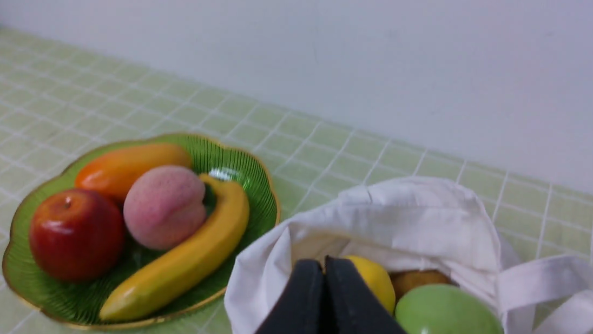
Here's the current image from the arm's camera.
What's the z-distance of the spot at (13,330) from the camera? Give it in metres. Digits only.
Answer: 0.431
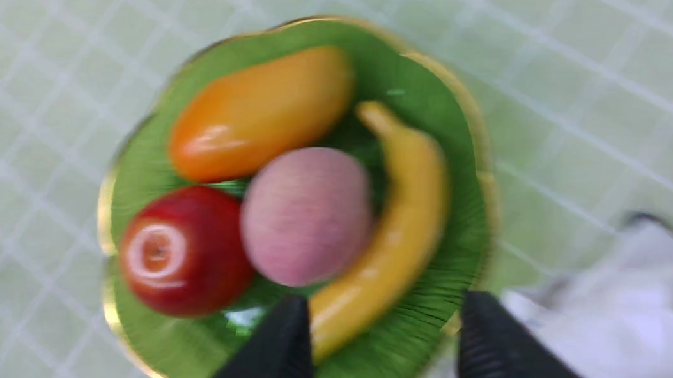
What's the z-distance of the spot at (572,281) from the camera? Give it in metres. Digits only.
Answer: 0.332
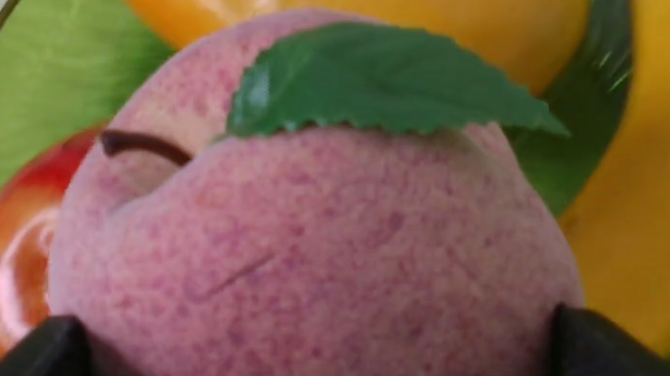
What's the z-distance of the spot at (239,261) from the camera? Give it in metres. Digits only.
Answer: 0.099
